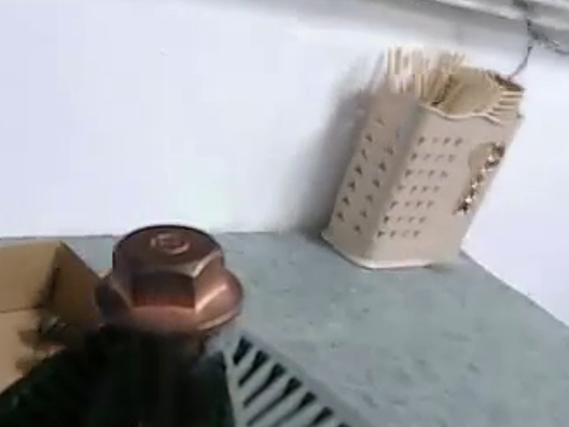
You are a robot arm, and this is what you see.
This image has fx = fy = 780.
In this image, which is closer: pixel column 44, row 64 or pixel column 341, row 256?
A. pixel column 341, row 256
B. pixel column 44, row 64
B
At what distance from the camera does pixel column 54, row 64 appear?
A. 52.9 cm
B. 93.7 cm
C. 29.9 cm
A
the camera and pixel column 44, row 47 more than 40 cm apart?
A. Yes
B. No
A
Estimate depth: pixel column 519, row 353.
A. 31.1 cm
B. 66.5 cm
B
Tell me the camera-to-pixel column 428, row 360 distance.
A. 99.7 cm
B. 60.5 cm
B
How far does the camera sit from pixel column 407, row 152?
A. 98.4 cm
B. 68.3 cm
B
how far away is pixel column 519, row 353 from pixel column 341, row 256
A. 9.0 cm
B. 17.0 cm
B
